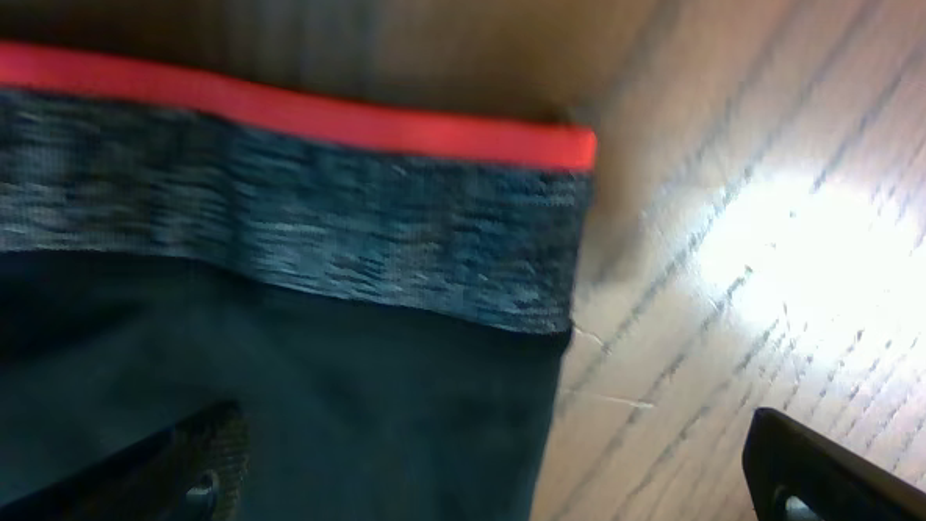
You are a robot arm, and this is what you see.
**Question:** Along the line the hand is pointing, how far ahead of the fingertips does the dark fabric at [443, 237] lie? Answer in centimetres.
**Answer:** For the fingertips to be even with the dark fabric at [443, 237], the arm must advance 3.7 centimeters.

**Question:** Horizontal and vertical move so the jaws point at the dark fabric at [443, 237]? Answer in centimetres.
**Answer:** To face the dark fabric at [443, 237] head-on, the hand should translate 1.2 centimeters left and 2.7 centimeters up.

